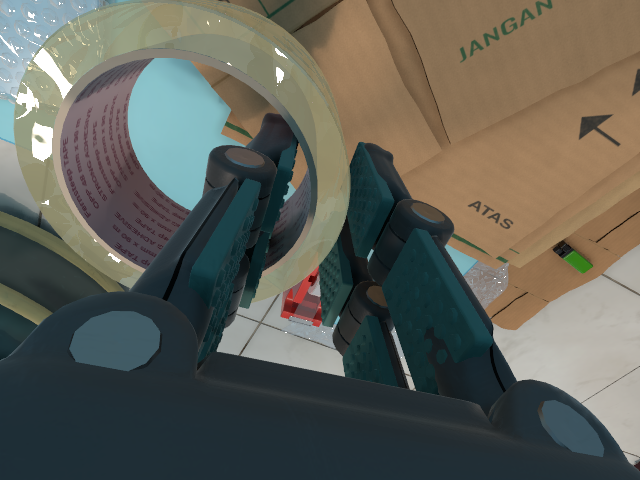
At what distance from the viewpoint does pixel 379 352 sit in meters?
0.09

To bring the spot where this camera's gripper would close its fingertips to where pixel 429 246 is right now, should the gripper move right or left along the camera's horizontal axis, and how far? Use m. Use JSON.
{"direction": "right", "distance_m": 0.028}

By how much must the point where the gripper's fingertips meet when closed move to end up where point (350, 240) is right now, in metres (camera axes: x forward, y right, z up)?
(0.002, 0.015, -0.010)

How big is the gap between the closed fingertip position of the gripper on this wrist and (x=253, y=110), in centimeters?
10.4

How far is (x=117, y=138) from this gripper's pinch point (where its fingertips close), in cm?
8.2

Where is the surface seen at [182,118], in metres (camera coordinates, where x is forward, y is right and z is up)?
(0.237, -0.090, 0.079)

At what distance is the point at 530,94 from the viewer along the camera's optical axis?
199 millimetres

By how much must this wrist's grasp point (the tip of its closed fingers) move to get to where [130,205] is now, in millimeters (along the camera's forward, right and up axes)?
(15, -71, 4)

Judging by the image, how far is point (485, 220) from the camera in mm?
246

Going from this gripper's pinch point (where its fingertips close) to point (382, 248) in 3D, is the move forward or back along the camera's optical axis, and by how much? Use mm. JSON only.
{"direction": "back", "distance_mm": 32}

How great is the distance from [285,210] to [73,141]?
8.0 centimetres

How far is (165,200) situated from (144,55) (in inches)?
3.18

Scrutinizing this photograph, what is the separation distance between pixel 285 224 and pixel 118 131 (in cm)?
7.4

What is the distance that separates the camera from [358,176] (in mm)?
123

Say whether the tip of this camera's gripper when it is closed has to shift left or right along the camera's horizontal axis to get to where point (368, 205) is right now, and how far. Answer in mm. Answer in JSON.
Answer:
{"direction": "right", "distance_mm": 17}

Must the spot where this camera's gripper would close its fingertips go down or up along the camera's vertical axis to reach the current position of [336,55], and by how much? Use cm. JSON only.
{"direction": "up", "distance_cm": 8.6}

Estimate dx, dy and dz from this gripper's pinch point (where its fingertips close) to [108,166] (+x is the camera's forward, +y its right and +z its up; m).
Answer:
(0.007, -0.076, 0.018)

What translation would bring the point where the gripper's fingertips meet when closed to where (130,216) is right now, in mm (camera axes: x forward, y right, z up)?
(12, -70, 0)

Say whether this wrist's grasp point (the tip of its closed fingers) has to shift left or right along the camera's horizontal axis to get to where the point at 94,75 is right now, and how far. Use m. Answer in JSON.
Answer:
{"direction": "left", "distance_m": 0.056}

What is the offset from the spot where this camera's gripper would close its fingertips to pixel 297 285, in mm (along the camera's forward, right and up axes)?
(138, -13, -43)
